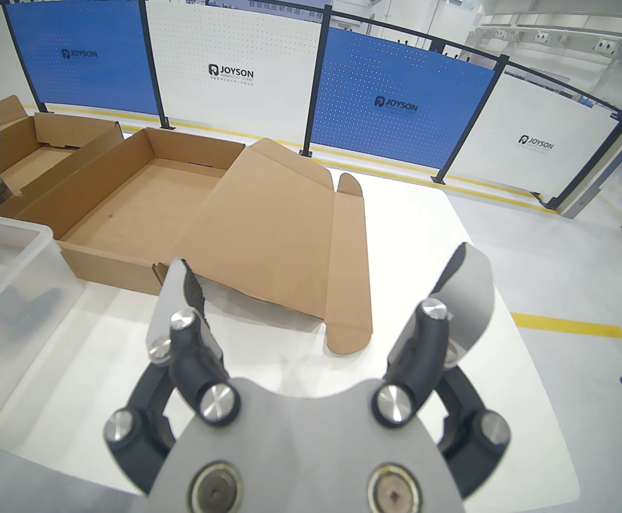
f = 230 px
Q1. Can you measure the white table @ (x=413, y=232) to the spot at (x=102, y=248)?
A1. Around 20.8 inches

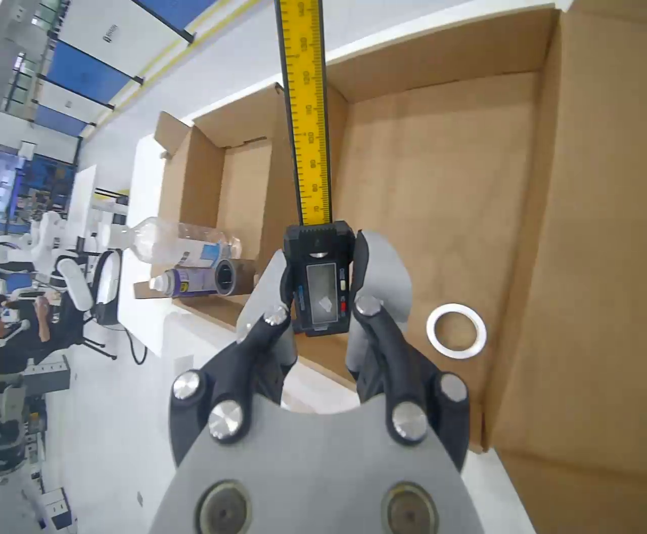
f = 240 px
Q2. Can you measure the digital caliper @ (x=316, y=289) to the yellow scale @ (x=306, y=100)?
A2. Around 3.3 inches

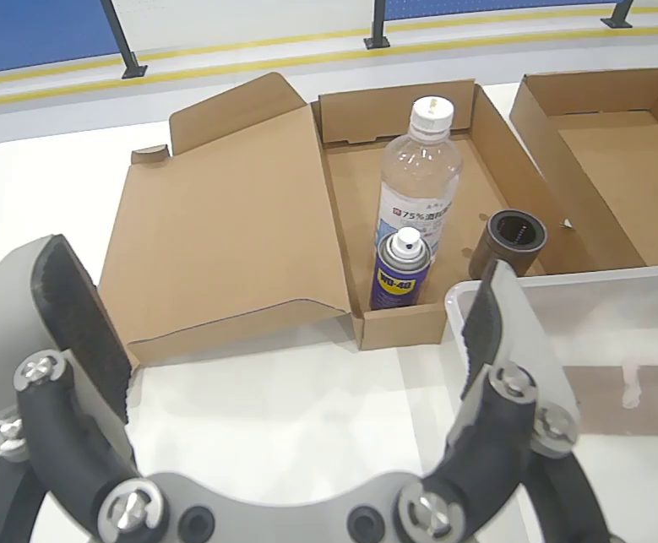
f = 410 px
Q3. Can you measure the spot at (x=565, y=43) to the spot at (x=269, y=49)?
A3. Around 66.5 inches

